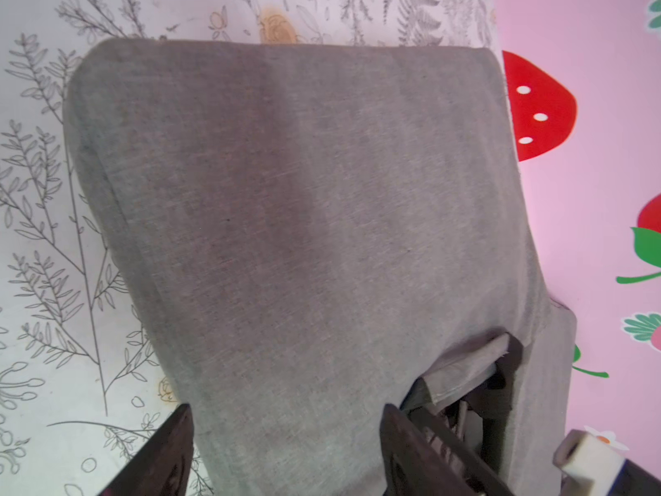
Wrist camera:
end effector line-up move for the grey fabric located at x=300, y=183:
0.6cm to the right, 5.3cm up.
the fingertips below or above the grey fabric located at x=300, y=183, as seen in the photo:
Below.
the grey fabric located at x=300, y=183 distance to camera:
15.2cm.
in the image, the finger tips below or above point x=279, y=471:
Above.
